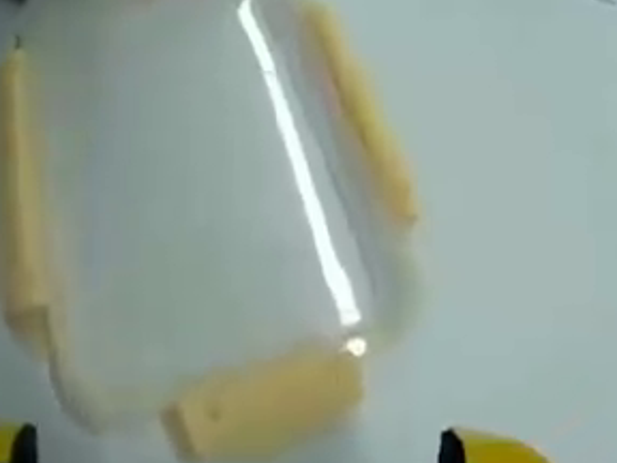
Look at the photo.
Q1. Estimate depth: the spot at pixel (305,425). (in inches) No need to be exact.
A1. approximately 6 inches

Q2. Please report the distance between the lens and the spot at pixel (46,61). (in inches) No need to be exact.
A2. approximately 7 inches

Q3. How far is the spot at pixel (46,61) from the spot at pixel (301,359), in inches? No need to be exact.
A3. approximately 7 inches

Q4. How distant is the spot at pixel (16,1) from the spot at pixel (206,142), in inches? No need to be exact.
A4. approximately 6 inches

Q5. Can you estimate how far the spot at pixel (82,352) is from the spot at pixel (305,425), in inches? No need to be exact.
A5. approximately 3 inches

